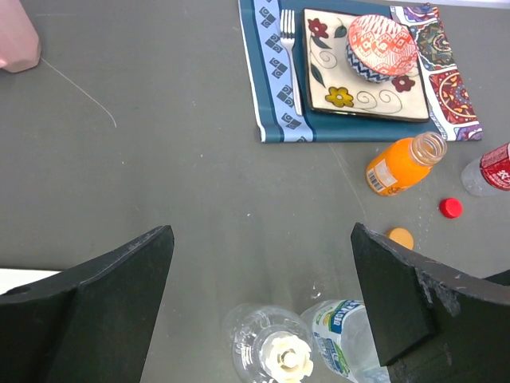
> Turning the picture 90 degrees anticlockwise into portrait, which half would hold the small round red plastic cap @ 450,207, the bottom or top?
top
> From the wrist camera's view, on which side of the gripper, left or right, could another object sit while sharing the bottle @ 406,163's side?
right
> As seen from the camera, a string stretched from the gripper to the bottle @ 406,163 would run in which direction, right or left?
right
